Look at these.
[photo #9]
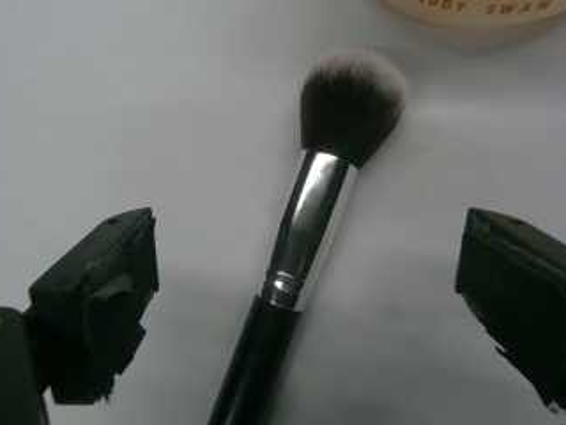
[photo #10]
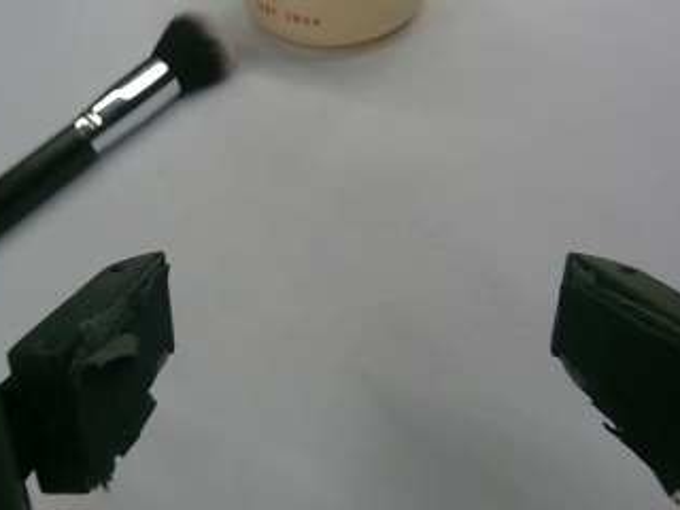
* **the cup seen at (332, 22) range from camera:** 220 millimetres
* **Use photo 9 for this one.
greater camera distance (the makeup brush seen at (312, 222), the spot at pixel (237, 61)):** the spot at pixel (237, 61)
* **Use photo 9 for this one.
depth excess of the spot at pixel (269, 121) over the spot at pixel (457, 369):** 25 millimetres
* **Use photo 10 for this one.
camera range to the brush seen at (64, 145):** 192 millimetres
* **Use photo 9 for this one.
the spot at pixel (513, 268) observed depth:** 75 millimetres
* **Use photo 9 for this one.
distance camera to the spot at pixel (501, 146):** 131 millimetres
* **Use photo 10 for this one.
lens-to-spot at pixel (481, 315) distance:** 164 millimetres
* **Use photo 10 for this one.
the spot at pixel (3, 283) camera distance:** 175 millimetres
